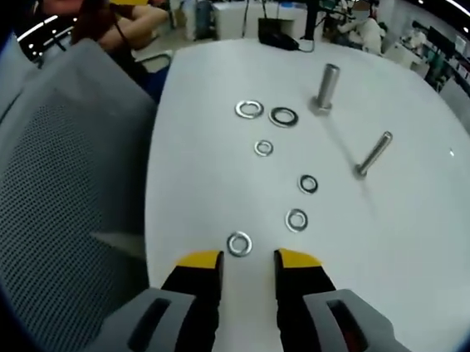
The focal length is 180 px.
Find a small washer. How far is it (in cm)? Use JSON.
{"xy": [238, 242], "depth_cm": 13.0}
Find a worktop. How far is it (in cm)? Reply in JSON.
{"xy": [203, 188], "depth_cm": 15.7}
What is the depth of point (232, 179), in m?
0.160
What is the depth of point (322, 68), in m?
0.292
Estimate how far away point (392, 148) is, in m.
0.178
